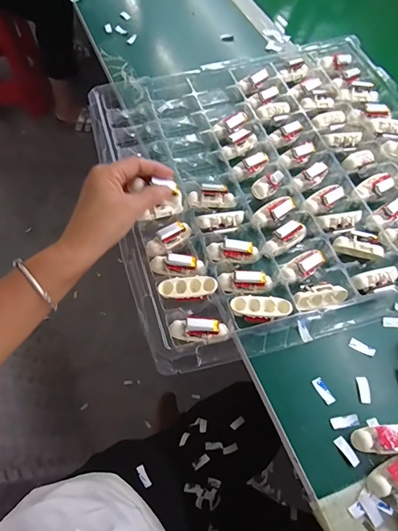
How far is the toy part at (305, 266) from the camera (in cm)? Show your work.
Opposite edges: (282, 280), (322, 254)
Actual size ≈ 5.6 cm
Size in pixels = √((322 − 282)² + (280 − 254)²) = 48 px
Focal length ≈ 360 px
Depth = focal length × actual size / size in pixels = 360 × 5.6 / 48 = 42.0 cm
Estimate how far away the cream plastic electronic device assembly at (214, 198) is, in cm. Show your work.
Opposite edges: (187, 198), (235, 198)
Actual size ≈ 6.2 cm
Size in pixels = 235 − 187 = 48 px
Depth = focal length × actual size / size in pixels = 360 × 6.2 / 48 = 46.5 cm
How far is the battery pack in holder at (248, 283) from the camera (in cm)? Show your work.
Opposite edges: (218, 282), (272, 282)
Actual size ≈ 6.3 cm
Size in pixels = 272 − 218 = 54 px
Depth = focal length × actual size / size in pixels = 360 × 6.3 / 54 = 42.0 cm
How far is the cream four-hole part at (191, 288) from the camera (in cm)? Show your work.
Opposite edges: (157, 291), (217, 286)
Actual size ≈ 7.0 cm
Size in pixels = √((217 − 157)² + (291 − 286)²) = 60 px
Depth = focal length × actual size / size in pixels = 360 × 7.0 / 60 = 42.0 cm
